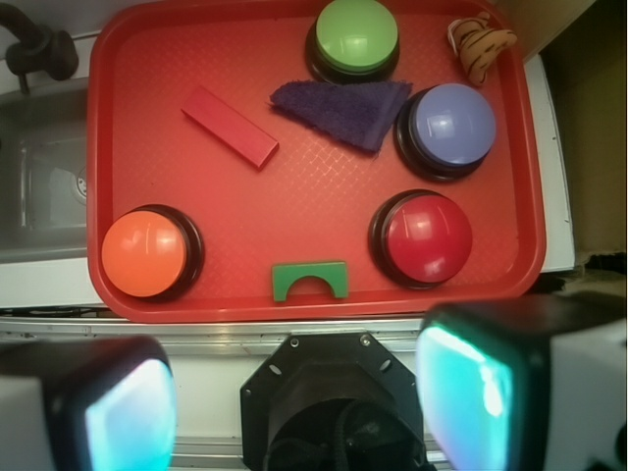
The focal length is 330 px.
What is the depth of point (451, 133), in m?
0.27
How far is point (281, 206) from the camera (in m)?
0.30
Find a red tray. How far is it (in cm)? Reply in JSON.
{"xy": [294, 227], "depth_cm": 29.5}
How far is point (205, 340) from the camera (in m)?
0.29
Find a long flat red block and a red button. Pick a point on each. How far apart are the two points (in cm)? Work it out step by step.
Long flat red block: at (230, 126), depth ≈ 28.9 cm
Red button: at (425, 236), depth ≈ 26.7 cm
Difference in the image plane ≈ 19.4 cm
Depth difference = 28.9 − 26.7 = 2.2 cm
Distance = √(difference in the image plane² + depth difference²) = √(19.4² + 2.2²) = 19.5 cm
